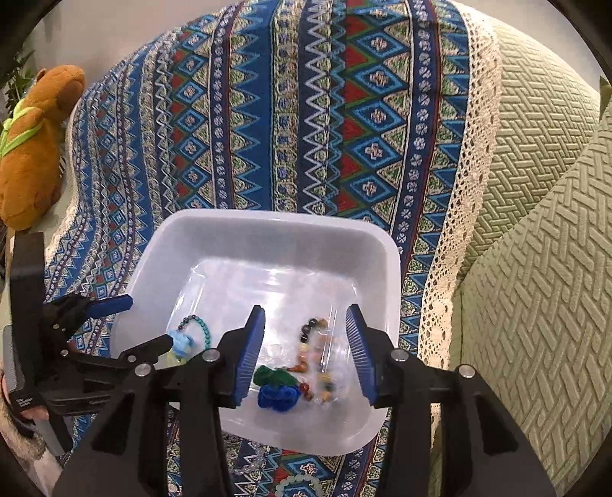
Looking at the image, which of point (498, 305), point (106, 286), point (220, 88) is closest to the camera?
point (498, 305)

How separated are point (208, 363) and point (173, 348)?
0.703 feet

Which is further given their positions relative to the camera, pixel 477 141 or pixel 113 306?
pixel 113 306

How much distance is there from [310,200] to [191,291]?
0.196 metres

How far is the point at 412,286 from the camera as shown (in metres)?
0.247

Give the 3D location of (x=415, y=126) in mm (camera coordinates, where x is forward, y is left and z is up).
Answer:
(172, -101, 115)

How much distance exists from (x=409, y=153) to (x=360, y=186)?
6.0cm

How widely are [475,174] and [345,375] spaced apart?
0.786 ft

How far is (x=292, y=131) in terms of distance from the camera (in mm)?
206

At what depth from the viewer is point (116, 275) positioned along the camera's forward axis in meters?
0.323

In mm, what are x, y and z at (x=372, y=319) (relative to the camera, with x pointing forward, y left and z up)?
(203, -62, -60)

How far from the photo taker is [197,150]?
24.0 centimetres

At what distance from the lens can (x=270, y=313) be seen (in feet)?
0.856

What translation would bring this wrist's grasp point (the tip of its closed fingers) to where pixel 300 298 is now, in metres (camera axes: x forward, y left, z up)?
(0.137, 0.005, -0.014)

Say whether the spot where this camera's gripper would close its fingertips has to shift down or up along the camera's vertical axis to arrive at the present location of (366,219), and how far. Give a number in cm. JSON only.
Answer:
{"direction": "up", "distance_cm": 7.2}

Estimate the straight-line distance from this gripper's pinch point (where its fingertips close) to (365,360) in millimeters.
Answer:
52

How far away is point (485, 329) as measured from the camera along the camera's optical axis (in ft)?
0.508

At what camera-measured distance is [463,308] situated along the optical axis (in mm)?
219

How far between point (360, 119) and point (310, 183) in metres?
0.080

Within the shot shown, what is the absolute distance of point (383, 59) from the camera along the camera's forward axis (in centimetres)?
14.4

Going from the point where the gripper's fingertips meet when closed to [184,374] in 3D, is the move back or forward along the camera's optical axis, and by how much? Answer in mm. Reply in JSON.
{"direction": "back", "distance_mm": 64}

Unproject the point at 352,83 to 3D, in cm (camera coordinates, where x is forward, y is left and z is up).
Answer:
(16.6, -4.3, 15.3)

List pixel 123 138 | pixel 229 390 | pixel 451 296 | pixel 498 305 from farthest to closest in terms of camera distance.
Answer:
pixel 123 138
pixel 451 296
pixel 498 305
pixel 229 390

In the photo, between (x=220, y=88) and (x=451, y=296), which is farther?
(x=451, y=296)

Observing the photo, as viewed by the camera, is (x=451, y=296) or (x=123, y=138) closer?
(x=451, y=296)

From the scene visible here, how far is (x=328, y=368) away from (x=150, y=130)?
370 mm

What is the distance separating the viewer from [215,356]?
2.96 inches
